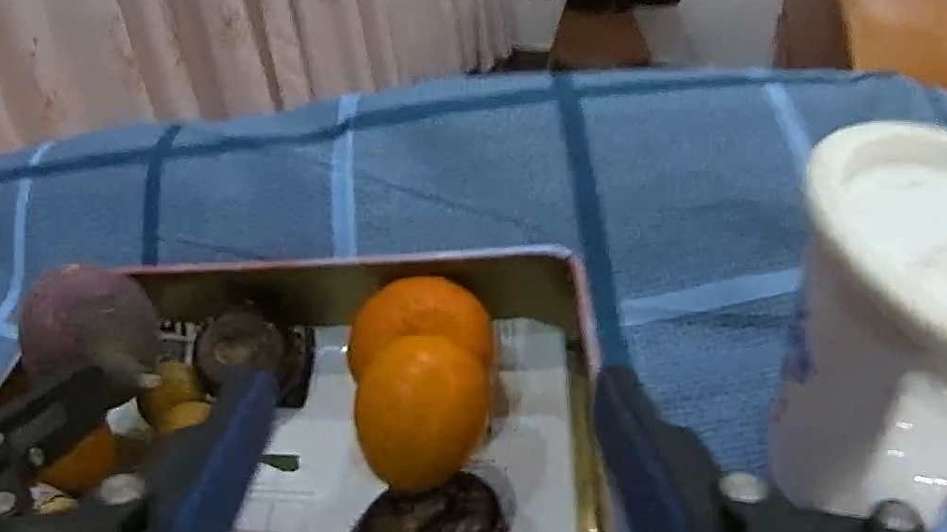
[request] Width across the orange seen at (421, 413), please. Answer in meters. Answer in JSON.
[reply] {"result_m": 0.033}
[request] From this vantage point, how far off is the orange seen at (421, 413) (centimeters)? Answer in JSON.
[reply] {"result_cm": 13.3}
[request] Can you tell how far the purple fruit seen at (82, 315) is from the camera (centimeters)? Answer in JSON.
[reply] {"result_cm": 15.7}
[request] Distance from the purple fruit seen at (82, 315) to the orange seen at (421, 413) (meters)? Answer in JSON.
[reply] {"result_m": 0.112}
